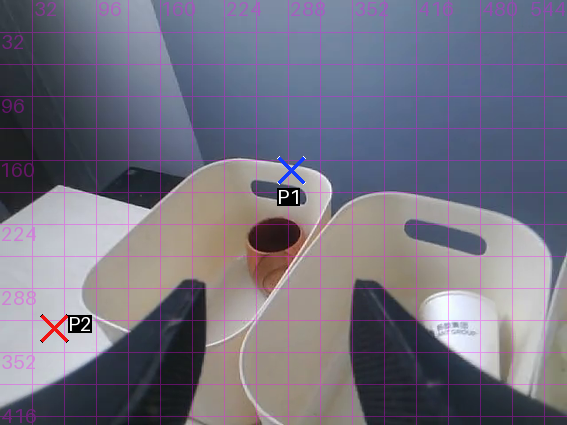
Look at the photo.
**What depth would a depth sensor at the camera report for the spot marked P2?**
I'd say 0.539 m.

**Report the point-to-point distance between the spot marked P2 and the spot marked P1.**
It's about 0.350 m.

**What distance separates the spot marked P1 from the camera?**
The spot marked P1 sits about 0.494 m away.

